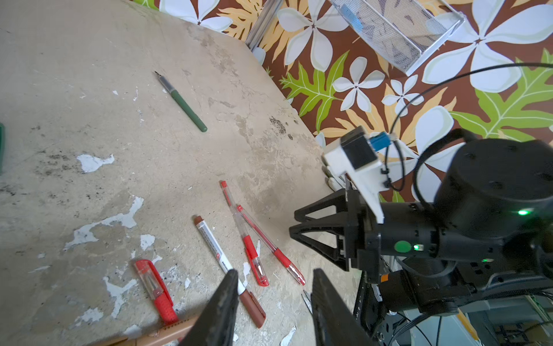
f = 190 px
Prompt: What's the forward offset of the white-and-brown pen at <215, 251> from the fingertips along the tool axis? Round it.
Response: About 0.10 m along the axis.

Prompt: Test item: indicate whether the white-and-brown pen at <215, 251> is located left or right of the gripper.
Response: From what I can see, left.

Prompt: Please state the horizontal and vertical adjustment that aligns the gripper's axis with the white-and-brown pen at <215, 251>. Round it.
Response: The gripper should go 0.07 m to the left and 0.10 m down.

